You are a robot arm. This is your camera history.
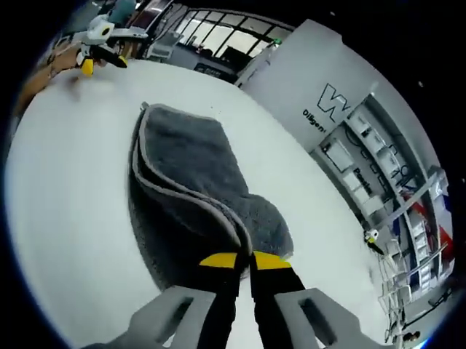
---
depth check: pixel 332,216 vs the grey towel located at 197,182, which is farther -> pixel 332,216
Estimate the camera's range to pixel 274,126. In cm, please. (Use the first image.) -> roughly 78.0cm
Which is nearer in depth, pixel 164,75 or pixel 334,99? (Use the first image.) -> pixel 164,75
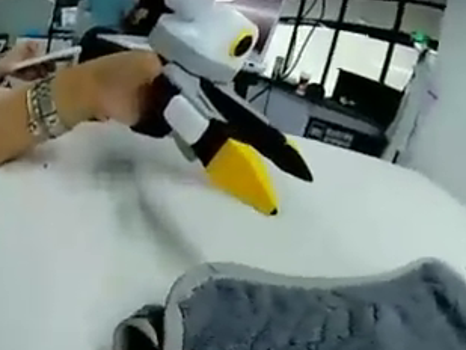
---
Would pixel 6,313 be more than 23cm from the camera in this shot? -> no
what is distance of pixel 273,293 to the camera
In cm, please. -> roughly 16.0cm
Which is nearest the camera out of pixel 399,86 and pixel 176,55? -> pixel 176,55
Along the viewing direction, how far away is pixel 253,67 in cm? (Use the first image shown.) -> roughly 204.2cm
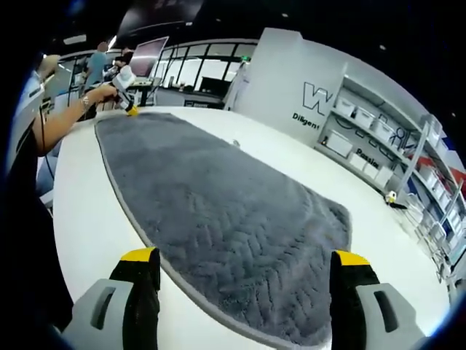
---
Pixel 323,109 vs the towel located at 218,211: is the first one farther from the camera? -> yes
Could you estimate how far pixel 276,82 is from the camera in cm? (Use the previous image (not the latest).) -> roughly 260.3cm
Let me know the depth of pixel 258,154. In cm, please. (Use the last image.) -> roughly 46.2cm
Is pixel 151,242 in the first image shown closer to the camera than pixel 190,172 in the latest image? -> yes
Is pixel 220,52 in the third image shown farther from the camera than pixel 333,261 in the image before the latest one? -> yes
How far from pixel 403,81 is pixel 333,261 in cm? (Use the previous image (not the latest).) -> roughly 376.9cm
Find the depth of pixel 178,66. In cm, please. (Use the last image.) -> roughly 380.0cm
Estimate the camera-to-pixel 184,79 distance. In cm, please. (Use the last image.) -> roughly 386.5cm
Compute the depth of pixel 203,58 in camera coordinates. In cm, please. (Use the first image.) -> roughly 165.4cm
